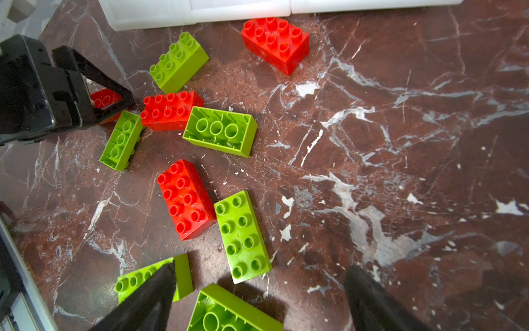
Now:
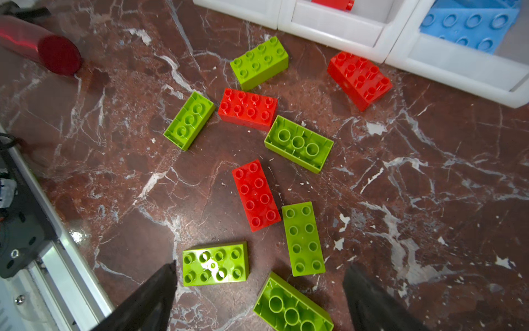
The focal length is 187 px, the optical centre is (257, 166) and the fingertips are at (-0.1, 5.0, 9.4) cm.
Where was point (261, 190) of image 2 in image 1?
[184, 190]
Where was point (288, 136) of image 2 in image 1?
[207, 125]
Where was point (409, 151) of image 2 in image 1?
[349, 101]
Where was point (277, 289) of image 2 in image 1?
[212, 303]
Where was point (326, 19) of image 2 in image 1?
out of view
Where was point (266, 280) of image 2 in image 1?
[198, 294]
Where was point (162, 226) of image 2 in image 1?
[108, 254]
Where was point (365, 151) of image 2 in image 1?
[299, 117]
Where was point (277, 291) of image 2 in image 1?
[212, 306]
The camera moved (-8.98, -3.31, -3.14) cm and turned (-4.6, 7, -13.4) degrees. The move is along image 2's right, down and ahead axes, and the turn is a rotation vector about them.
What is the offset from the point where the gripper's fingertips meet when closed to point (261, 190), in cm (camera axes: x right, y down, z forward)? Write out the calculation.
Same point in image 1: (184, 190)
Lens distortion: small
Corrected for the turn = (184, 190) rotated by (4.6, -7, 13.4) degrees = (155, 155)
Shift in x = 155 - 261 = -106 px
Pixels from centre = 155 - 257 = -102 px
Depth = (focal length * move right - pixels from centre * move ahead) / shift = (187 * (-8.98) - (-102) * (-3.14)) / (-106) = (-1679.26 - 320.28) / (-106) = -1999.54 / (-106) = 18.9 cm
Right of the camera: about 0.4 cm
Down from the camera: about 2.2 cm
Offset = (right, down, depth) - fingertips = (0.4, 2.2, 18.9) - (-0.1, 5.0, 9.4) = (0.5, -2.8, 9.5) cm
If I closed now, would that point be between the fingertips? no
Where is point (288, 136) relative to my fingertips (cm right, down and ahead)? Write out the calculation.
Same point in image 1: (207, 125)
Lens distortion: small
Corrected for the turn = (207, 125) rotated by (4.6, -7, 13.4) degrees = (194, 93)
Shift in x = 194 - 288 = -94 px
Pixels from centre = 194 - 257 = -63 px
Depth = (focal length * move right - pixels from centre * move ahead) / shift = (187 * (-8.98) - (-63) * (-3.14)) / (-94) = (-1679.26 - 197.82) / (-94) = -1877.08 / (-94) = 20.0 cm
Right of the camera: about 3.4 cm
Down from the camera: about -3.0 cm
Offset = (right, down, depth) - fingertips = (3.4, -3.0, 20.0) - (-0.1, 5.0, 9.4) = (3.5, -8.0, 10.6) cm
If I closed now, would that point be between the fingertips? no
